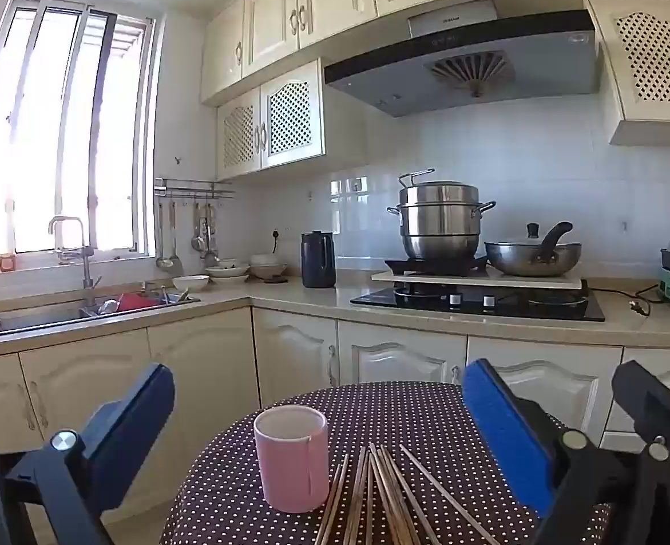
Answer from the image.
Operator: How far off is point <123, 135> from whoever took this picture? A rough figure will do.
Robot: 145 cm
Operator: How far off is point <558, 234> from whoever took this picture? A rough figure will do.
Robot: 70 cm
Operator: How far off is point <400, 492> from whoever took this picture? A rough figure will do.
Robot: 36 cm
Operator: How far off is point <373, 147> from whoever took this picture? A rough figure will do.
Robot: 159 cm
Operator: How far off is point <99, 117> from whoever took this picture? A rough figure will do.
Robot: 132 cm
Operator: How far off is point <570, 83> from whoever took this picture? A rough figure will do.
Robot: 93 cm
